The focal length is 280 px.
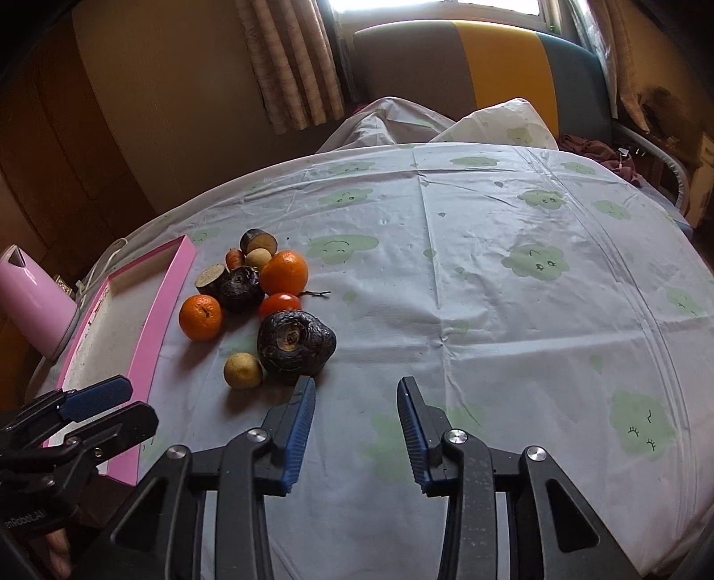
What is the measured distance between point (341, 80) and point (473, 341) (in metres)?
1.147

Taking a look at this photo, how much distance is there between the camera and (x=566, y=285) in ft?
0.544

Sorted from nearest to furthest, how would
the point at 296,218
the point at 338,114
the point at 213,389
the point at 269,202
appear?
the point at 213,389 → the point at 296,218 → the point at 269,202 → the point at 338,114

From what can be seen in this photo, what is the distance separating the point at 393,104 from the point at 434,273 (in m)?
0.662

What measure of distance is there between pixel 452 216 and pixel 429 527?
25.4 cm

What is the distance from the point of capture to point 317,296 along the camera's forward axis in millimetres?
216

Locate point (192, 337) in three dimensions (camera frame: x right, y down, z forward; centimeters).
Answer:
(-13.2, 2.1, 19.6)

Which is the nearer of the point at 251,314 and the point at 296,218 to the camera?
the point at 251,314

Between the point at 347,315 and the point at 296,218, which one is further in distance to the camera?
the point at 296,218

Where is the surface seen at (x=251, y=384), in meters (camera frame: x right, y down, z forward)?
(-0.066, 0.047, 0.162)

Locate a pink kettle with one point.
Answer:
[31, 304]

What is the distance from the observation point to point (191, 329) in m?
0.191

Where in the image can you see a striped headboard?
(491,62)

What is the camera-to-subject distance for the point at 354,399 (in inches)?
5.98

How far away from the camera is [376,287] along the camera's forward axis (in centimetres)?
20.7

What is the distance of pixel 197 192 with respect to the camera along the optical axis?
1306 mm

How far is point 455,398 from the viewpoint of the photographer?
13.9 cm

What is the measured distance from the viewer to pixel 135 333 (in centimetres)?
23.9

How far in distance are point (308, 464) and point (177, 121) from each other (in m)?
1.638

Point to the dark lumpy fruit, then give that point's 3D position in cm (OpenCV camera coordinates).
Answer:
(294,341), at (-3.6, 1.8, 16.1)
